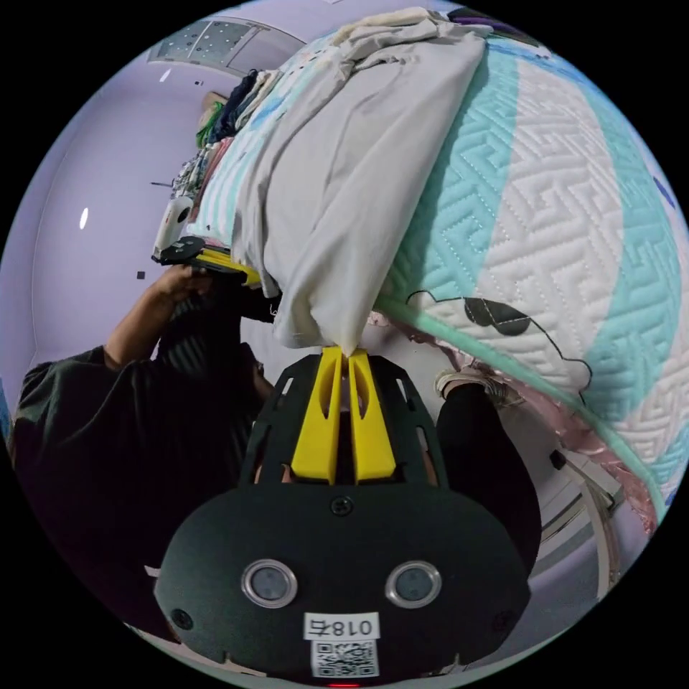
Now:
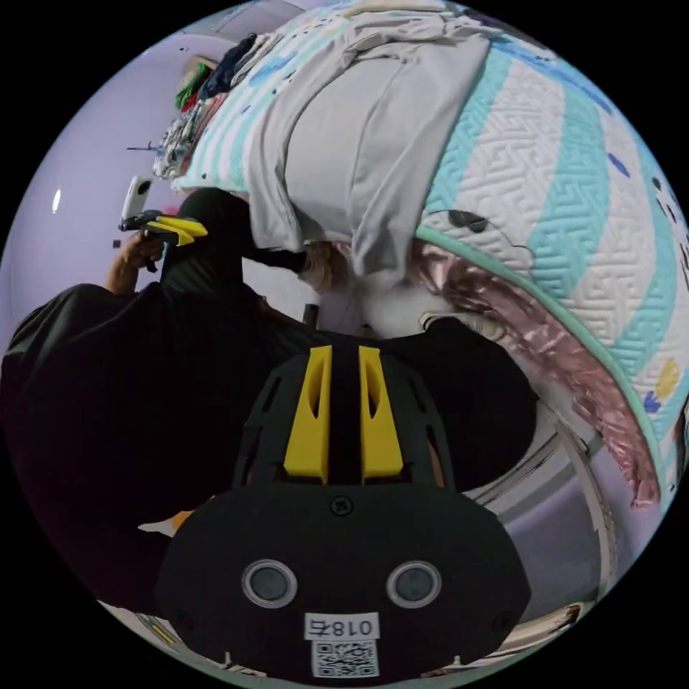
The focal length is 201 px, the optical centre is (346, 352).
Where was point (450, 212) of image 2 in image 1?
[468, 301]
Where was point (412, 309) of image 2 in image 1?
[429, 370]
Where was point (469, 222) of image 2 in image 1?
[499, 318]
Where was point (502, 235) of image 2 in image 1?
[551, 340]
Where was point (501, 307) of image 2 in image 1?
[530, 399]
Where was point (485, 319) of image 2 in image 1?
[509, 383]
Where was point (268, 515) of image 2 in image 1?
on the gripper
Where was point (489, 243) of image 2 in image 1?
[528, 351]
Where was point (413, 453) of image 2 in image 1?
on the gripper
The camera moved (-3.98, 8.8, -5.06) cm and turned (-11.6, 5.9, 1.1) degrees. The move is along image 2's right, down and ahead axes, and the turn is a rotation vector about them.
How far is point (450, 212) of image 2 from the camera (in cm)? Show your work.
Same point in image 1: (468, 301)
Lens distortion: too large to triangulate
Estimated depth ≈ 16.7 cm
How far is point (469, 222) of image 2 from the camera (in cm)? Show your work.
Same point in image 1: (499, 318)
Lens distortion: too large to triangulate
Estimated depth ≈ 16.0 cm
